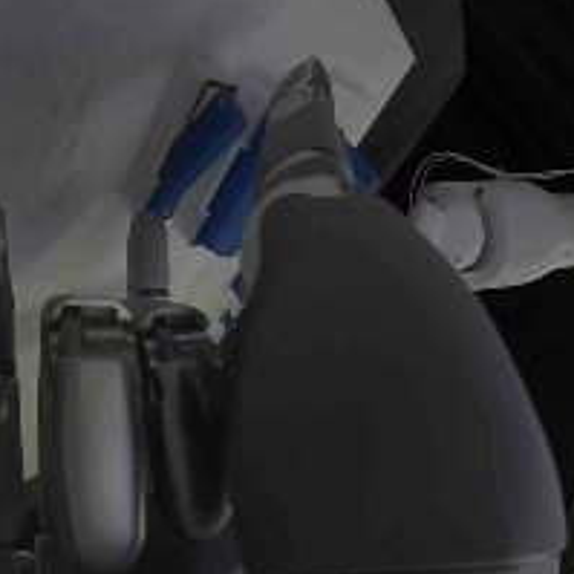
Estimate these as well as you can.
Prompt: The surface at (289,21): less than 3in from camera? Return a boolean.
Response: False

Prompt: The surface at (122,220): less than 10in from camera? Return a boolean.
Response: True

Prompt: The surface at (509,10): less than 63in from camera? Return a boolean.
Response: True

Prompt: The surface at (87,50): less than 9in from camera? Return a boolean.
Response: True

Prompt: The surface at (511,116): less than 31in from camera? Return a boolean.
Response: False

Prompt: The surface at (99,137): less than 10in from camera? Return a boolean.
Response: True

